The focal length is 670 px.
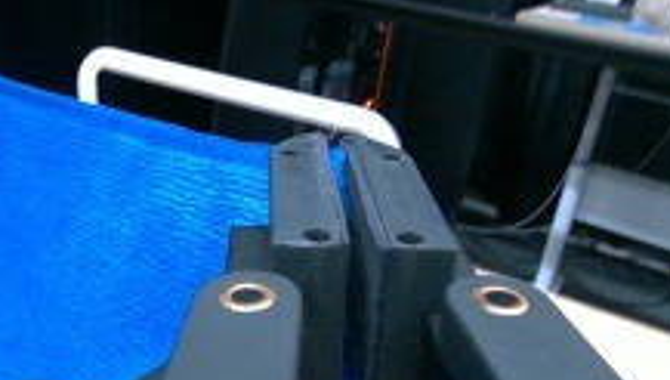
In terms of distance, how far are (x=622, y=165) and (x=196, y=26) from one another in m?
1.200

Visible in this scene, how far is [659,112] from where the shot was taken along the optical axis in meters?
1.807

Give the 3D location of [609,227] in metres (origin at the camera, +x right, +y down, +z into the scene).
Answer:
(0.651, 0.087, 1.660)

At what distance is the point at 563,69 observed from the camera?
1.936 metres

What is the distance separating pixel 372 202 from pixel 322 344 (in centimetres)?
2.0

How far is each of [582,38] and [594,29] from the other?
0.588 feet

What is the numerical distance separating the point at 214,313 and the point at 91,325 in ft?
0.305

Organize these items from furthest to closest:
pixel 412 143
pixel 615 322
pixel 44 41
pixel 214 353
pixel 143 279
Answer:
pixel 412 143
pixel 44 41
pixel 615 322
pixel 143 279
pixel 214 353

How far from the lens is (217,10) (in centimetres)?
168.8

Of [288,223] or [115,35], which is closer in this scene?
[288,223]

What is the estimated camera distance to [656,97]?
1.784m

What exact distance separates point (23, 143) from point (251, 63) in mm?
1449

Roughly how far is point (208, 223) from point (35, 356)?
2.31 inches

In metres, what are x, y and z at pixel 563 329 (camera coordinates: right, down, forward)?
(0.023, 0.014, 0.069)

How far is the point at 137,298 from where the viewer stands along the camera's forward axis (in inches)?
5.65

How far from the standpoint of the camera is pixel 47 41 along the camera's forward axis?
147.7 centimetres

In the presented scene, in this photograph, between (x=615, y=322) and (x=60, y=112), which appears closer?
(x=60, y=112)

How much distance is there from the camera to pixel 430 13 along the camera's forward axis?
114.8cm

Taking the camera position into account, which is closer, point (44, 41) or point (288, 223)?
point (288, 223)

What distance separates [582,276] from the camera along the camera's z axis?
191.7cm

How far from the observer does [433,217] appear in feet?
0.285

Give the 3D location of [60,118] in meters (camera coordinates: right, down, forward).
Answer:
(-0.067, -0.017, 0.157)

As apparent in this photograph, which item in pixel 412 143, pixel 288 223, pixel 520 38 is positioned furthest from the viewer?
pixel 412 143
